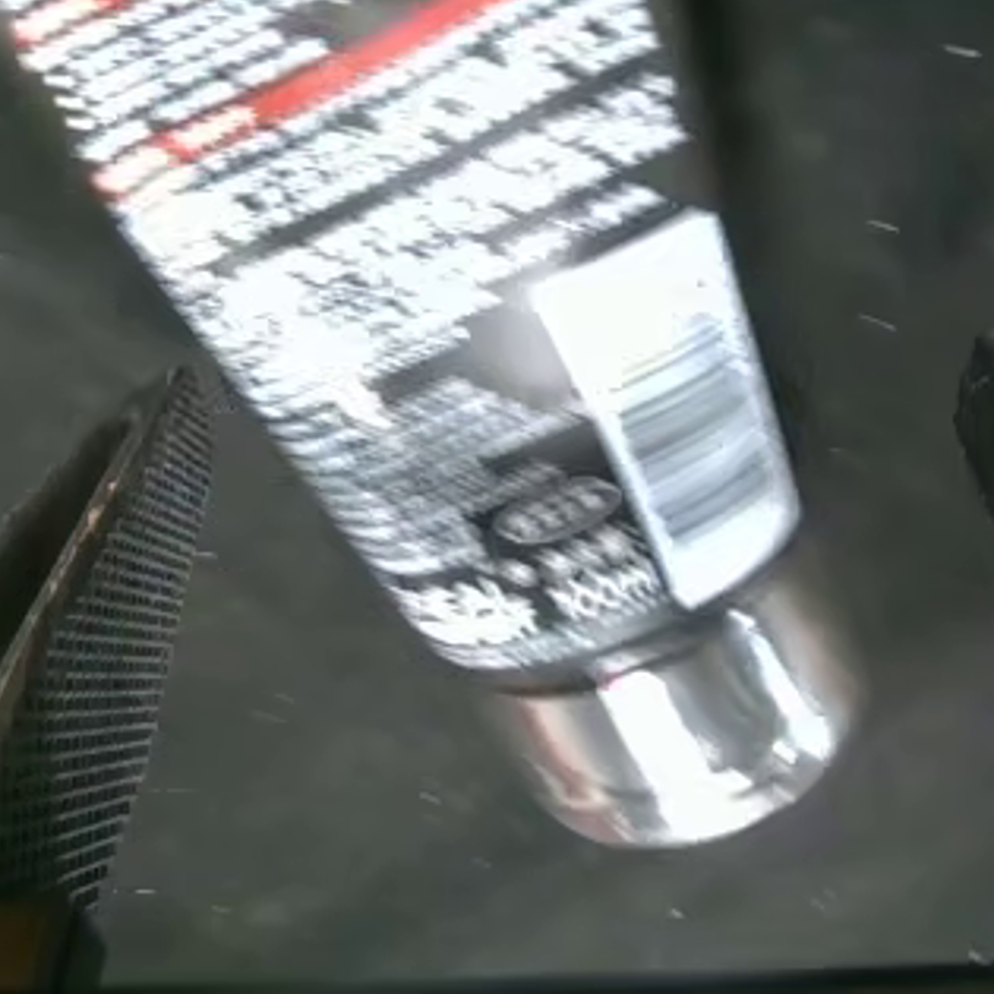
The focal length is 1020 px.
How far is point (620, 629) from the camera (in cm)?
10.7
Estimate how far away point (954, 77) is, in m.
0.122
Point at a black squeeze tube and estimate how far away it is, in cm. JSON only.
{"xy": [342, 45], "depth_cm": 10.0}
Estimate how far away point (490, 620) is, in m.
0.110
